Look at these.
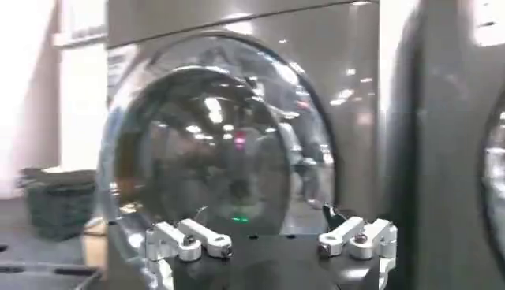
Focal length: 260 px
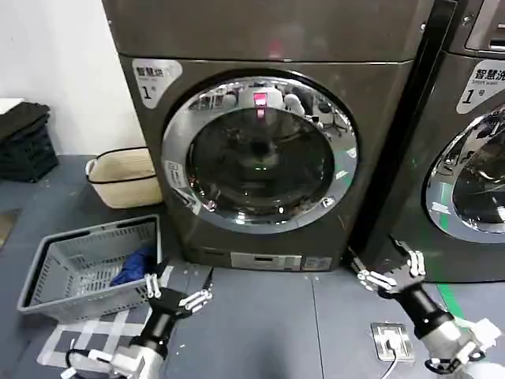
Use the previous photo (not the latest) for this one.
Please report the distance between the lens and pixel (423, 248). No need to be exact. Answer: approx. 16 inches
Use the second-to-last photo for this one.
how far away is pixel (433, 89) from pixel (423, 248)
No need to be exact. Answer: approx. 10 inches
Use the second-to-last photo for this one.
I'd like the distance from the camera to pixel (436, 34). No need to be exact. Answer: approx. 15 inches
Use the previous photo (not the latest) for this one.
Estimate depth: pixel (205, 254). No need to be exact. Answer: approx. 6 inches
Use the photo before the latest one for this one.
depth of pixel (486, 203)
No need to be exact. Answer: approx. 15 inches
